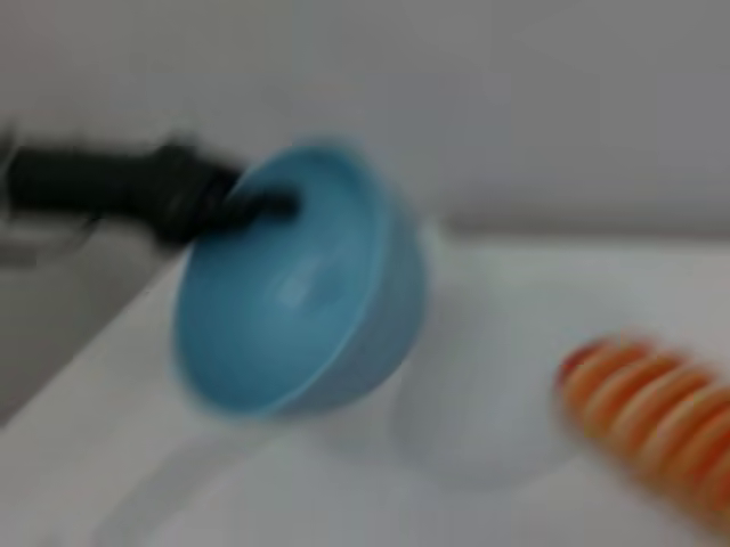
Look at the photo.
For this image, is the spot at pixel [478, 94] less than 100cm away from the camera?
yes
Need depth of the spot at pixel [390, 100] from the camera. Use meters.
0.48m
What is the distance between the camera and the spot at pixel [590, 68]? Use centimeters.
39cm
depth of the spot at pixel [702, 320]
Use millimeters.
381mm
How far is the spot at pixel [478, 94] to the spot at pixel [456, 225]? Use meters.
0.14m
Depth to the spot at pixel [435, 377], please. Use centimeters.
45cm
